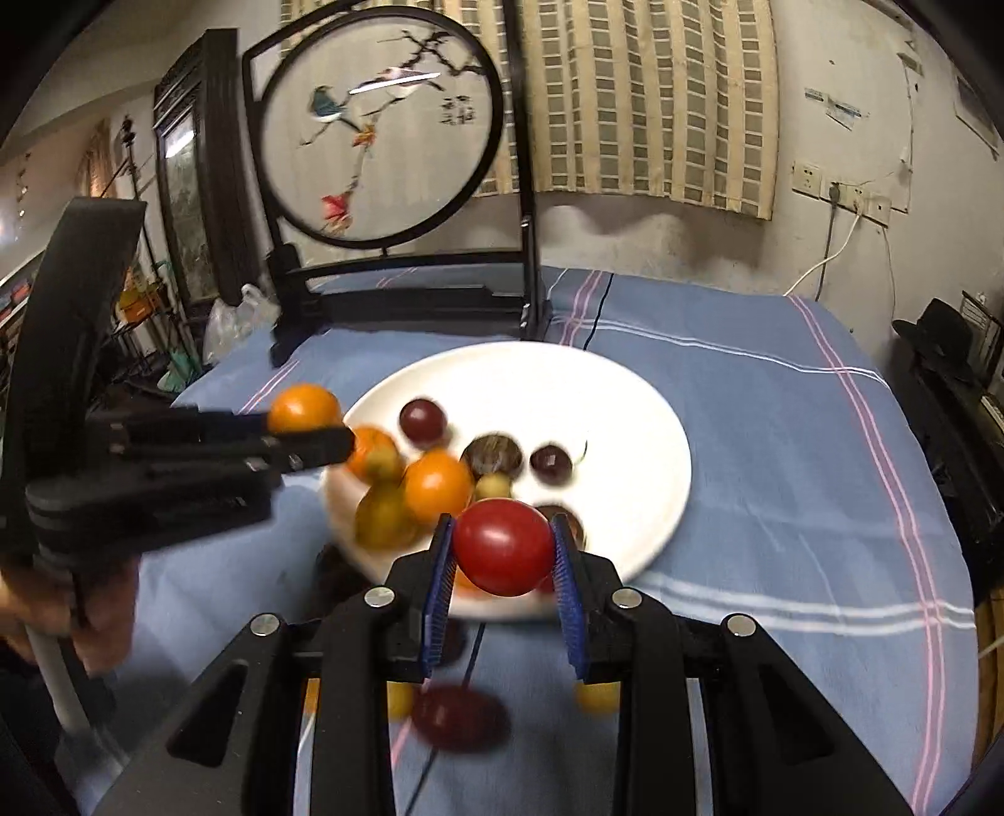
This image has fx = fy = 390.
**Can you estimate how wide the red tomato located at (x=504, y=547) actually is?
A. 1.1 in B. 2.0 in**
A. 1.1 in

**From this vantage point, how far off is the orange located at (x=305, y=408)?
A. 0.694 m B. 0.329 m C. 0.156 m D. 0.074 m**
C. 0.156 m

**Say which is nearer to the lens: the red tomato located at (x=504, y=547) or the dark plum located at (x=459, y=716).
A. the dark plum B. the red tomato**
B. the red tomato

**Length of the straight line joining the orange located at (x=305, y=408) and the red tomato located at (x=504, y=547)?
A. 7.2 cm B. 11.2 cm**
B. 11.2 cm

